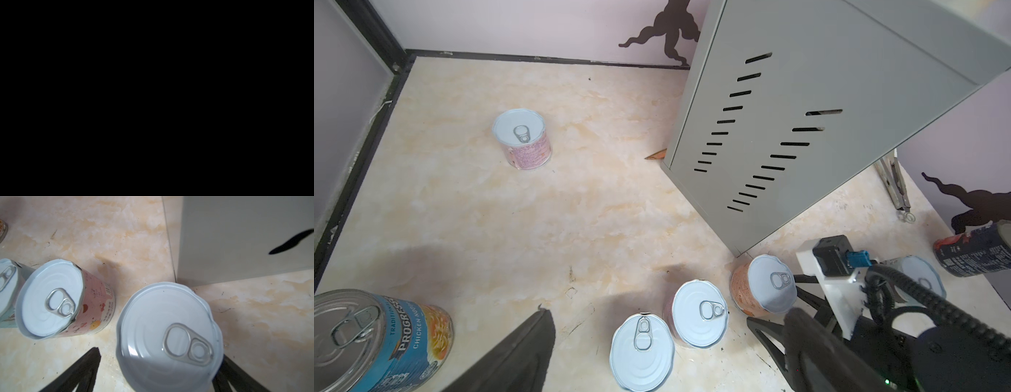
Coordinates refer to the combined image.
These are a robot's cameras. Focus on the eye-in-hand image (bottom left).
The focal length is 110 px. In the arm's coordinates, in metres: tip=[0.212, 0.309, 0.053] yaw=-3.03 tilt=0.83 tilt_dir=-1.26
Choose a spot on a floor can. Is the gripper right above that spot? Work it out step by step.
Floor can: pixel (169, 331)
Spot straight below the gripper: (151, 351)
Error right in the image: about 0.018 m
Error up in the image: about 0.015 m
Image right, in the arm's axes = (cos(yaw), sin(yaw)) = (cos(-3.03), sin(-3.03)) = (-0.994, -0.111)
Image up, in the arm's axes = (-sin(yaw), cos(yaw)) = (0.111, -0.994)
Move = error right * image right + error up * image up = 0.018 * (-0.994, -0.111) + 0.015 * (0.111, -0.994) = (-0.016, -0.017) m
Target = tip + move = (0.212, 0.309) + (-0.016, -0.017) = (0.196, 0.292) m
Length of the move = sqrt((-0.016)^2 + (-0.017)^2) = 0.023 m
Lined up (within 0.02 m)? 0.023 >= 0.02, so no
